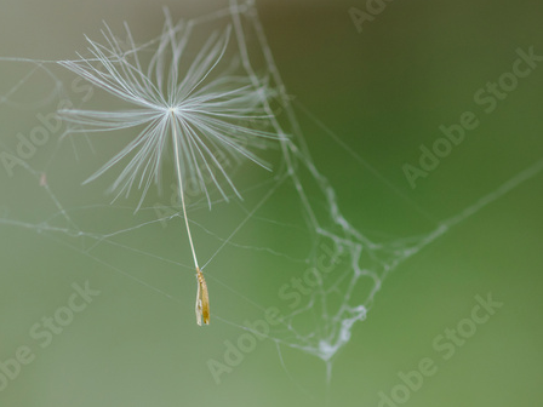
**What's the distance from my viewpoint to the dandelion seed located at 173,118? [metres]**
Roughly 0.037 metres.

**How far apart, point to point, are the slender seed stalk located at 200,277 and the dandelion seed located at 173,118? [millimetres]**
Roughly 8 millimetres.

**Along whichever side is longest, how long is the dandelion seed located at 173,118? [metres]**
Roughly 0.015 metres.

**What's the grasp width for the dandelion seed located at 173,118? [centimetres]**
Roughly 1.0 centimetres.

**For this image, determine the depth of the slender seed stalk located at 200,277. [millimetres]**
Roughly 36 millimetres.

